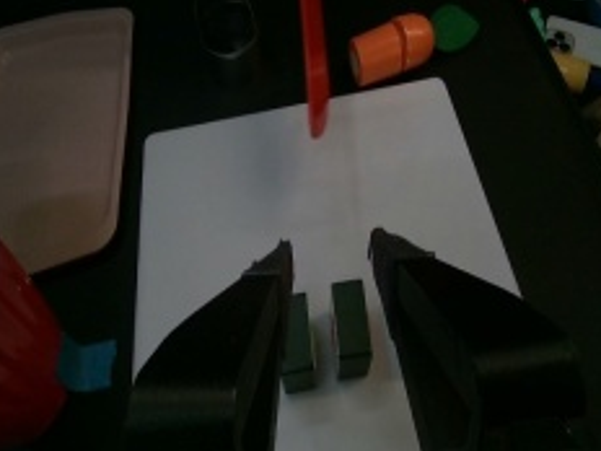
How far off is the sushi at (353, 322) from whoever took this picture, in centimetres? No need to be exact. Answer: 23 centimetres
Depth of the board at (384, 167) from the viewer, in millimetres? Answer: 321 millimetres
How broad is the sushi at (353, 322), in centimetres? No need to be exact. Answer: 2 centimetres
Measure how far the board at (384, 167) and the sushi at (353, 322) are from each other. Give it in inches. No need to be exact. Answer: 5 inches
